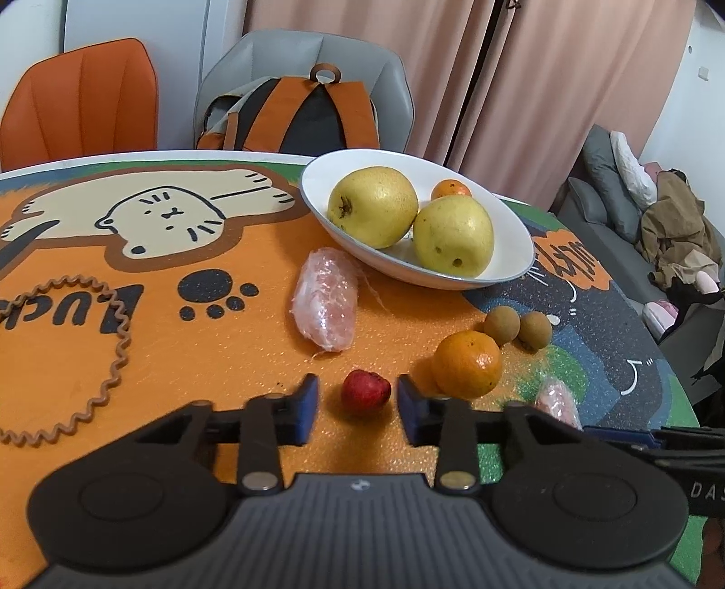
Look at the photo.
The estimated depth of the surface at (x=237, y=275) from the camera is 9 inches.
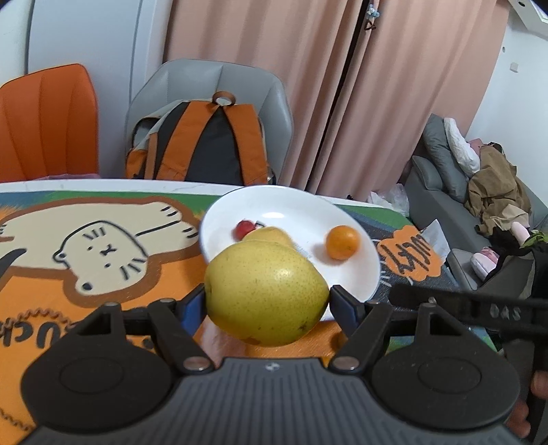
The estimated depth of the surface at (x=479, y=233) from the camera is 51 inches.
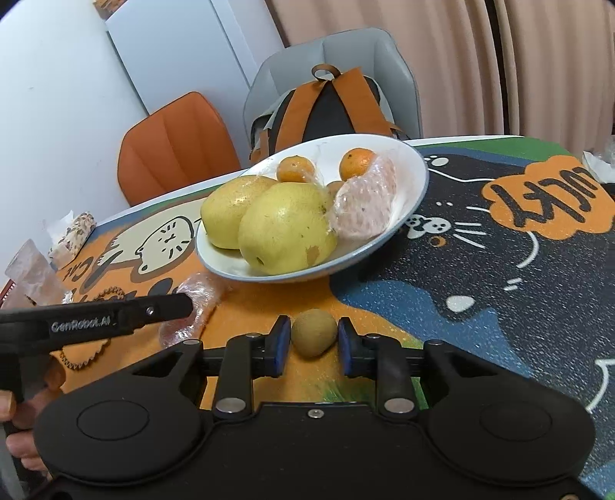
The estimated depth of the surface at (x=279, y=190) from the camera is 7 inches.
